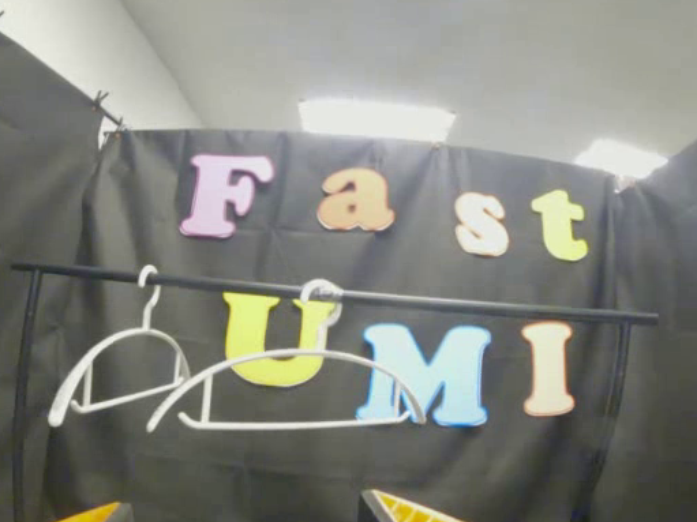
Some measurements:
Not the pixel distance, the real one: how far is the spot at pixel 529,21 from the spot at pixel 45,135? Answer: approximately 273.5 cm
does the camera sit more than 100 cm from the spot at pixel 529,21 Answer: yes
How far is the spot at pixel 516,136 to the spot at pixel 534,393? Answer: approximately 309.2 cm
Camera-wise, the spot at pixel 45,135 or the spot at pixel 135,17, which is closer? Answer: the spot at pixel 45,135
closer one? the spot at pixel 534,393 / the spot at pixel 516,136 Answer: the spot at pixel 534,393
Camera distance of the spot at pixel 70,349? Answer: approximately 111.9 cm
